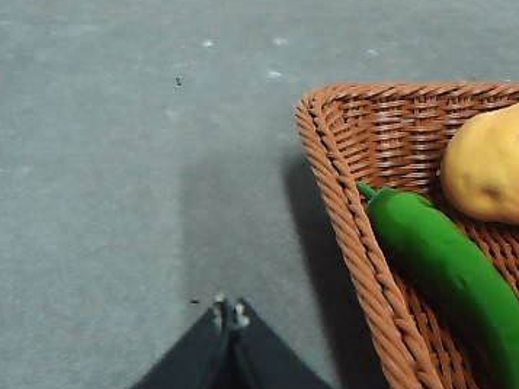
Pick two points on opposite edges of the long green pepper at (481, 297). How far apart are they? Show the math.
Physical size ≈ 3.1 cm
Opposite edges: (443, 320), (507, 282)
Size in the image = √((507 - 443)² + (320 - 282)²) = 74 px
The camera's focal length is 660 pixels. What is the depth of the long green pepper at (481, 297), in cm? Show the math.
Depth = focal length × physical size / size in the image = 660 × 3.1 / 74 = 27.6 cm
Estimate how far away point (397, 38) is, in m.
0.60
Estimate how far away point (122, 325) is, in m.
0.29
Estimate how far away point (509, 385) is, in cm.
22.9
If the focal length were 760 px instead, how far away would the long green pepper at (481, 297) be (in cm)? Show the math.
Depth = focal length × physical size / size in the image = 760 × 3.1 / 74 = 31.8 cm
